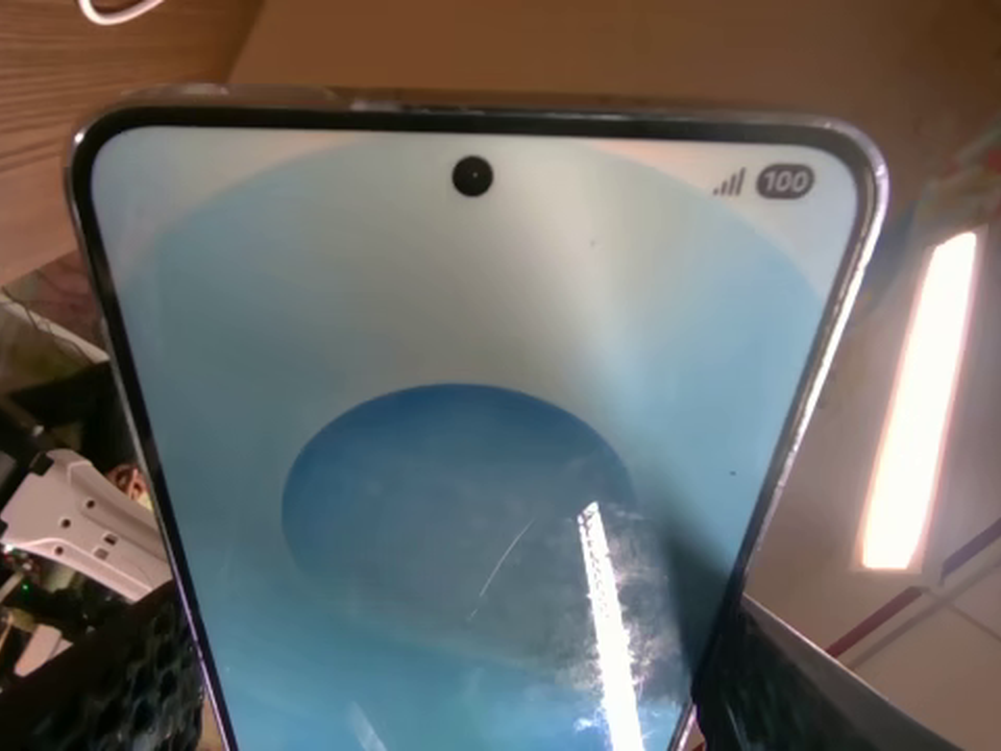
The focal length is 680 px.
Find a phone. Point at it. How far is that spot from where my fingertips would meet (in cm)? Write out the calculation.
Where the fingertips would meet: at (449, 616), depth: about 9.5 cm
Phone: at (476, 316), depth: about 6.8 cm
Ahead = object depth - fingertip depth = 6.8 - 9.5 = -2.7 cm
Right of the fingertips: about 0.3 cm
Down from the fingertips: about -4.0 cm
Straight-line distance = sqrt(ahead^2 + right^2 + down^2) = sqrt((-2.7)^2 + 0.3^2 + (-4.0)^2) = 4.8 cm
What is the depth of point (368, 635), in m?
0.092
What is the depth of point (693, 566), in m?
0.083
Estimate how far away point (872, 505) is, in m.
2.269
